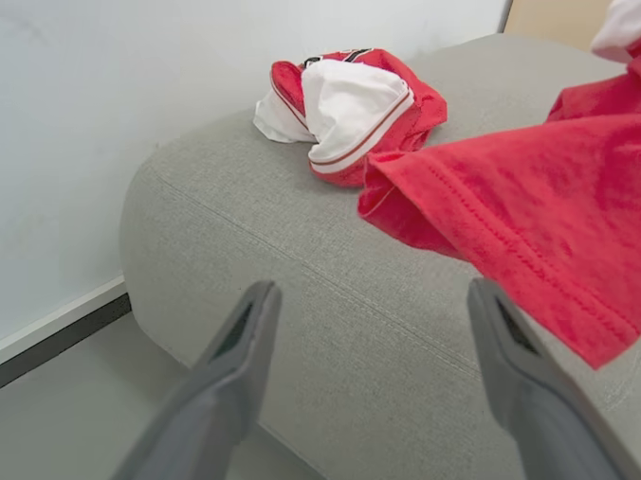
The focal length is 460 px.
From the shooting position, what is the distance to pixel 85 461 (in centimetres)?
57.5

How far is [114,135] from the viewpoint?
620mm

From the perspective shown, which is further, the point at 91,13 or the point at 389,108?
the point at 91,13

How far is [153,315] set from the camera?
0.559 metres

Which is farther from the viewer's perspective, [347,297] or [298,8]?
[298,8]

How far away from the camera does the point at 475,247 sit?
13.9 cm

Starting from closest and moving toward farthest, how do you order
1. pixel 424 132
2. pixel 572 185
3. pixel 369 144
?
pixel 572 185, pixel 369 144, pixel 424 132

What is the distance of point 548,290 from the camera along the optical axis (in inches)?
5.07

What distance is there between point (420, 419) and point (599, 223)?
0.866 feet

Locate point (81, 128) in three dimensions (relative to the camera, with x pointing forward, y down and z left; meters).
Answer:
(0.583, -0.134, 0.286)

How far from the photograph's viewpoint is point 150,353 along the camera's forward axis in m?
0.713

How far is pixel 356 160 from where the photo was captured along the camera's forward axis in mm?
432

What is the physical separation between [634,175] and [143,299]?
1.730 feet

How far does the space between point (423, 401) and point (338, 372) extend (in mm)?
76

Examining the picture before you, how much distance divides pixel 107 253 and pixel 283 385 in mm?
393

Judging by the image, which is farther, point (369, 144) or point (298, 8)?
point (298, 8)

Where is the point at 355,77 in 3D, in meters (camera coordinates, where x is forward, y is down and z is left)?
(0.428, -0.150, -0.032)

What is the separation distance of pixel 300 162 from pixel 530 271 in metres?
0.375

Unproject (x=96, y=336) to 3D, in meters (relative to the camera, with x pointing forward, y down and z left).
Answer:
(0.729, 0.149, 0.341)

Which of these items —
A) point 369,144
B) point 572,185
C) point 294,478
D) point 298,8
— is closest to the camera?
point 572,185

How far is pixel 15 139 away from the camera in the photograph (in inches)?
20.81

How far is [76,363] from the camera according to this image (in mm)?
688

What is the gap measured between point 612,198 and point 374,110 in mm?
322
